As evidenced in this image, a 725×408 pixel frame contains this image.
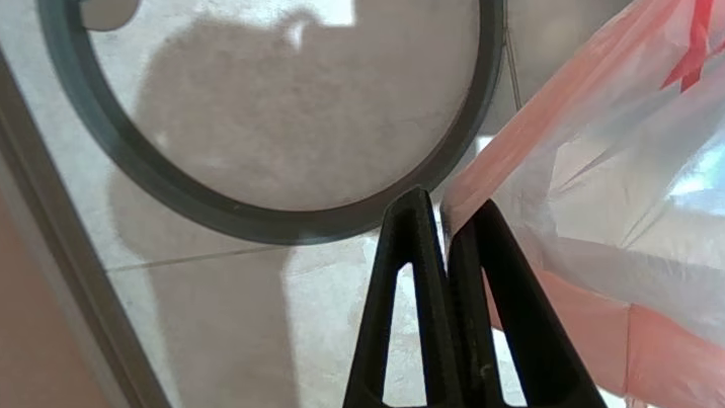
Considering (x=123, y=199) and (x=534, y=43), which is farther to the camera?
(x=123, y=199)

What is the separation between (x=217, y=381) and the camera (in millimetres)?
498

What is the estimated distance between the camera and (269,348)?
1.553ft

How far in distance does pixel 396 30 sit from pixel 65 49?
201 millimetres

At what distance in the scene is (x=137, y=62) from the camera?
413mm

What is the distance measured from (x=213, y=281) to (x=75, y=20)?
0.19 m

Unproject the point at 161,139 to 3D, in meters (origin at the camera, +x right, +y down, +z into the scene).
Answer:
(-0.129, -0.041, 0.427)

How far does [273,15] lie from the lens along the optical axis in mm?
376

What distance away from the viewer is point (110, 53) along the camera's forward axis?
0.41 meters

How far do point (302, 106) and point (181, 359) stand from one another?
22.9cm

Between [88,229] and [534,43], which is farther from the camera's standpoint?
[88,229]

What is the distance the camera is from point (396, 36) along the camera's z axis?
354mm

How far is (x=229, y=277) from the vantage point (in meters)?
0.46

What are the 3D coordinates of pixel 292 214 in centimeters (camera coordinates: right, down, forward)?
(-4.6, 0.7, 42.0)

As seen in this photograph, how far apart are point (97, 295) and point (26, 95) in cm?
14.2

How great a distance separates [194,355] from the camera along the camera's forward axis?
493mm
